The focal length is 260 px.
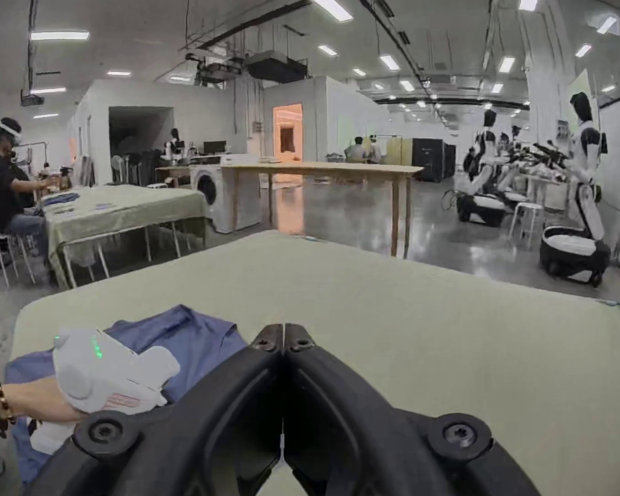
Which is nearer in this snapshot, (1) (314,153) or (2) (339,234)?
(2) (339,234)

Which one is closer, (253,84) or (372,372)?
(372,372)

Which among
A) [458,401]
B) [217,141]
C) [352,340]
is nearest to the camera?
[458,401]

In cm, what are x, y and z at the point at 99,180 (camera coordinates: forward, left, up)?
(471.9, 510.7, 151.7)

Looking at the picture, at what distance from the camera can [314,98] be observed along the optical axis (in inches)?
253.89

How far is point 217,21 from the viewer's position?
187.22 inches

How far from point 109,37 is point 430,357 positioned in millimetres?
8639

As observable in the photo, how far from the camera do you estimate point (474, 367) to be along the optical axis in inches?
16.61

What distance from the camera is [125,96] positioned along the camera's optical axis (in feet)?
15.122

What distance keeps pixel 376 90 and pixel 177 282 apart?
904.6 cm

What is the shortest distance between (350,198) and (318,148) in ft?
8.764

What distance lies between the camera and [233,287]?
0.735 metres

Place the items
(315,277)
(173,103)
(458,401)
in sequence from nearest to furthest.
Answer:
(458,401), (315,277), (173,103)

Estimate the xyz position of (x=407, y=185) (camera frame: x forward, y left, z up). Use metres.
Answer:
(2.080, -0.849, 0.519)

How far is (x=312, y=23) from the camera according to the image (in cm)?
573.5

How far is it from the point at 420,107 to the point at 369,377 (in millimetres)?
8973

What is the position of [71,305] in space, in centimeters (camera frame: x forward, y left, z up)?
(52.3, 68.0, -19.5)

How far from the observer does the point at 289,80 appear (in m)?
6.476

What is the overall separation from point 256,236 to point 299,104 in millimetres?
6925

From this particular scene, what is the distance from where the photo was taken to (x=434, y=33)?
17.786 ft

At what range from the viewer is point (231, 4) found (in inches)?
170.34

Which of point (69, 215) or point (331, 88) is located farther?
point (331, 88)

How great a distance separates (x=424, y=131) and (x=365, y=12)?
4.022 m
